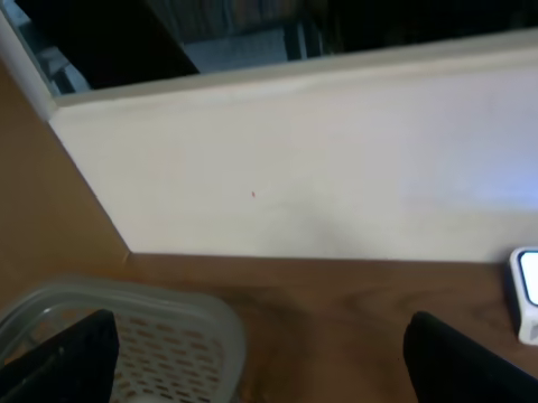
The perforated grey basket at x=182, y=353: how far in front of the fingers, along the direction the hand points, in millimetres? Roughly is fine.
228
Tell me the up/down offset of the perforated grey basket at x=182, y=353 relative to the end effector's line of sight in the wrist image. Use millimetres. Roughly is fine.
269 down
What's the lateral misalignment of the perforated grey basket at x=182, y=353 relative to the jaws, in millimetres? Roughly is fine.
88 to the left
